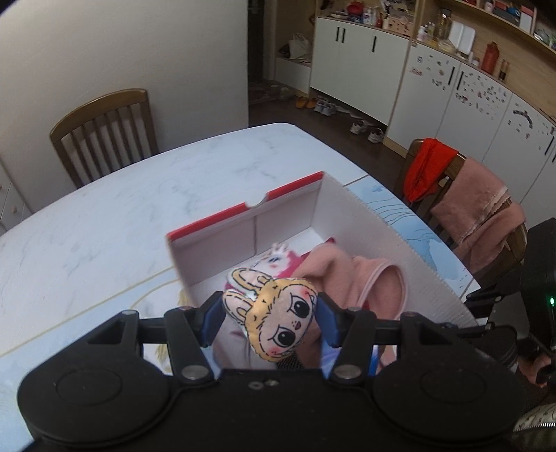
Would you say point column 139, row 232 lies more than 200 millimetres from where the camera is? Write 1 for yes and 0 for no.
1

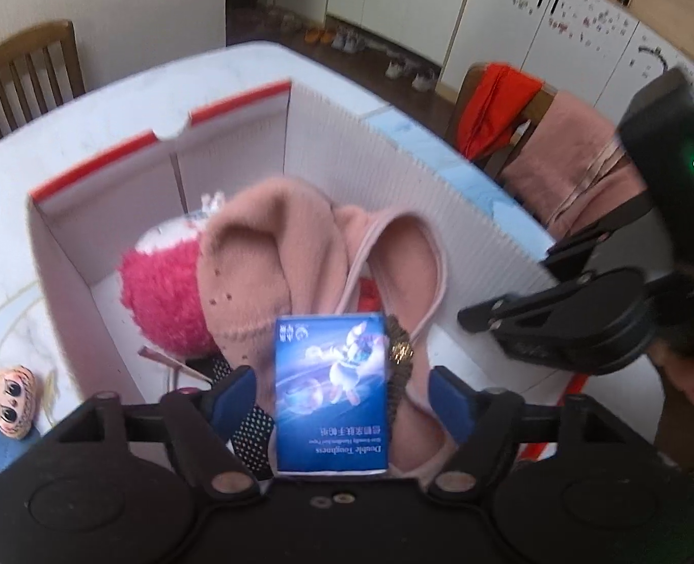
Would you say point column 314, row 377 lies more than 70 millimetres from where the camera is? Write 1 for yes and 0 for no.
1

